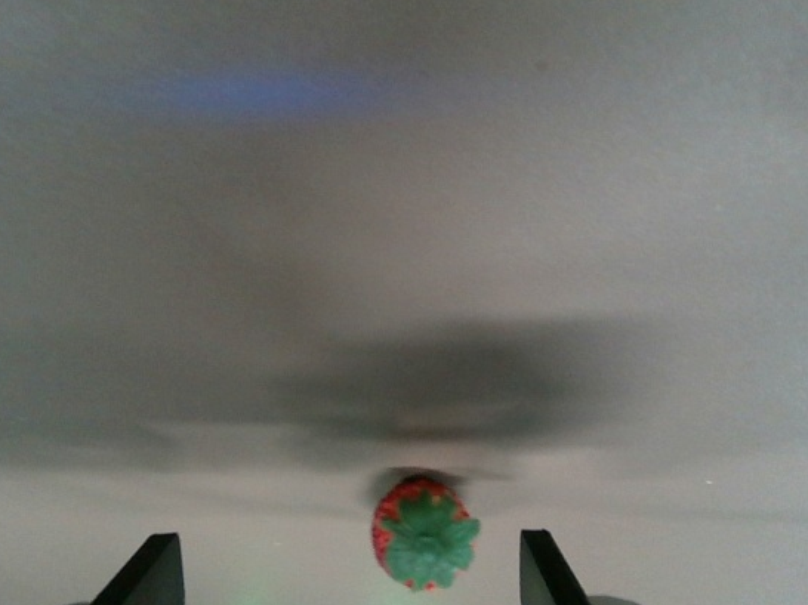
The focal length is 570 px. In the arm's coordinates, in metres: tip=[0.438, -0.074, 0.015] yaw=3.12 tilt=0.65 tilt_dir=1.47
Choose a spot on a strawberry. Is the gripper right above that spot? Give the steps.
Strawberry: pixel (423, 531)
Going straight down, the gripper lands at: (358, 477)
Error right in the image ≈ 0.021 m
Error up in the image ≈ 0.003 m
Image right, in the arm's axes = (cos(yaw), sin(yaw)) = (cos(3.12), sin(3.12)) = (-1.000, 0.022)
Image up, in the arm's axes = (-sin(yaw), cos(yaw)) = (-0.022, -1.000)
Move = error right × image right + error up × image up = 0.021 × (-1.000, 0.022) + 0.003 × (-0.022, -1.000) = (-0.021, -0.003) m
Target = tip + move = (0.438, -0.074) + (-0.021, -0.003) = (0.417, -0.077) m
Distance to move = √((-0.021)² + (-0.003)²) = 0.021 m
Lined up (within 0.02 m)? 0.021 ≥ 0.02, so no
